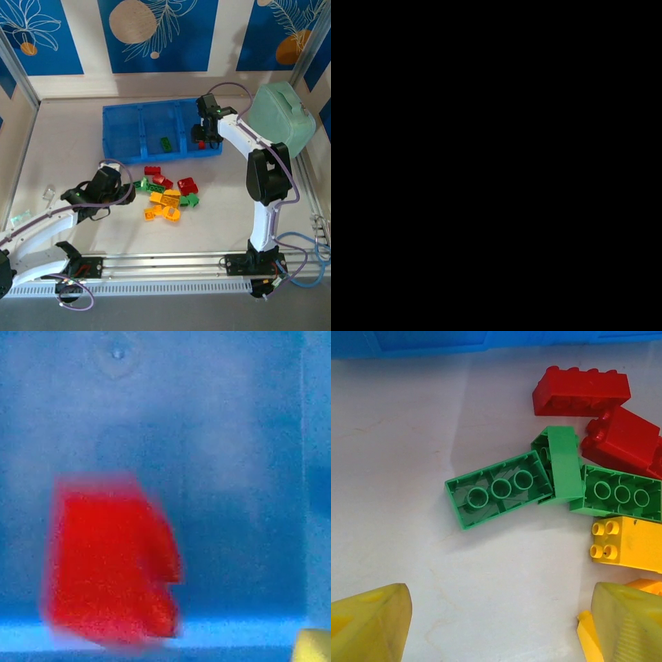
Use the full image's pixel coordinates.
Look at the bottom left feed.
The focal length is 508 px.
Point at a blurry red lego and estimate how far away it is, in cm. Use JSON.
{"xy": [111, 565], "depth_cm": 14.1}
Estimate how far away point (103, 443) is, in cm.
17.1
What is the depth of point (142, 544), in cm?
14.6
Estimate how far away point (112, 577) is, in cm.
14.0
